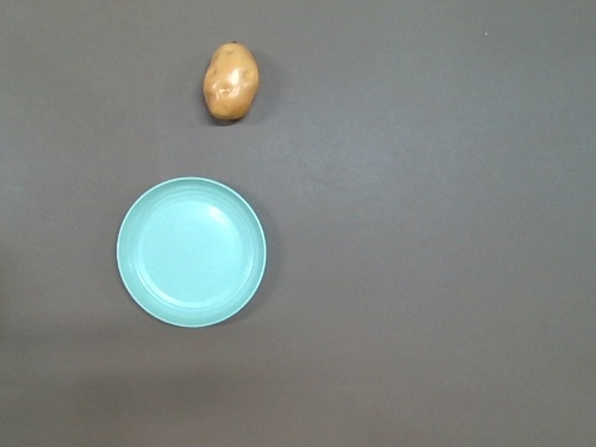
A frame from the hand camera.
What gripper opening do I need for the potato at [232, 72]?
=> Close to 6.6 cm.
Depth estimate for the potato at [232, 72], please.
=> About 57.3 cm from the camera.
